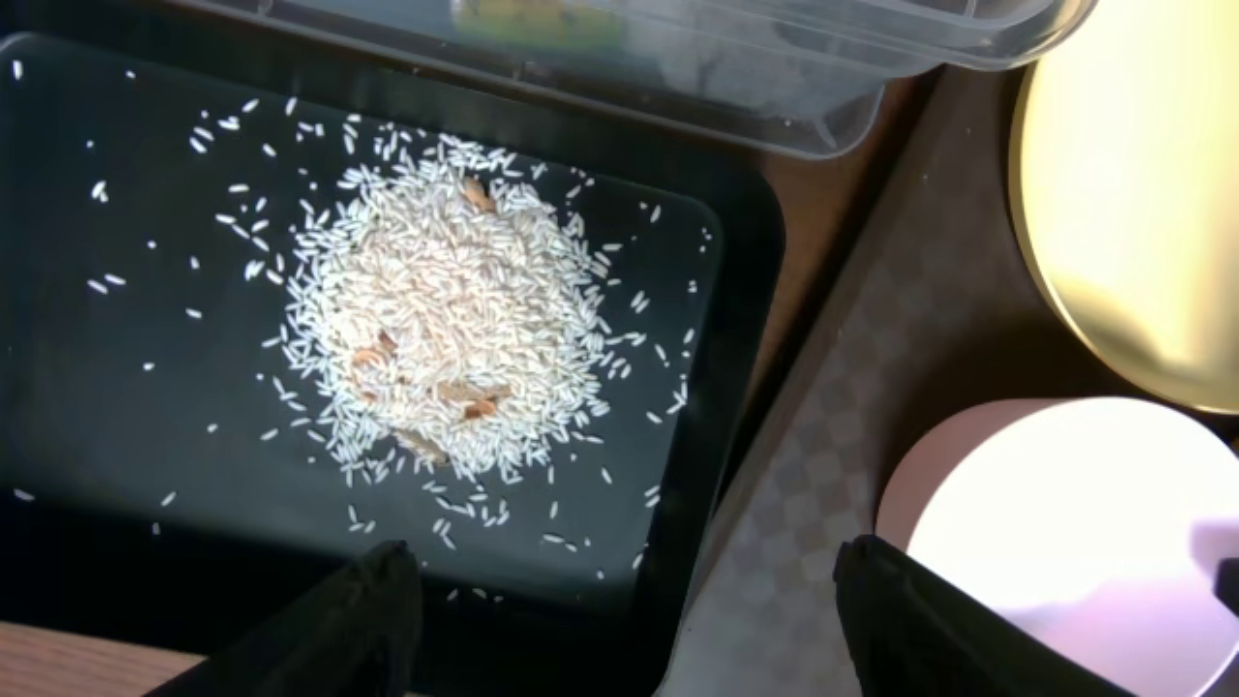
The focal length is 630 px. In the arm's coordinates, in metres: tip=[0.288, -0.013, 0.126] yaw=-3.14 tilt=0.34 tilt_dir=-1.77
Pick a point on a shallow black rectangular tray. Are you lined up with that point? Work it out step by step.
Shallow black rectangular tray: pixel (105, 444)
Where the gripper would land: (596, 396)
Error right in the picture ≈ -0.176 m
Error up in the picture ≈ -0.018 m
Picture right, in the arm's axes = (cos(yaw), sin(yaw)) = (cos(-3.14), sin(-3.14)) = (-1.000, -0.002)
Picture up, in the arm's axes = (-sin(yaw), cos(yaw)) = (0.002, -1.000)
Move = error right * picture right + error up * picture up = -0.176 * (-1.000, -0.002) + (-0.018) * (0.002, -1.000) = (0.176, 0.018) m
Goal = tip + move = (0.288, -0.013) + (0.176, 0.018) = (0.464, 0.005) m
Distance to move = sqrt(0.176^2 + 0.018^2) = 0.177 m
Lined up (within 0.02 m)? 0.177 >= 0.02, so no
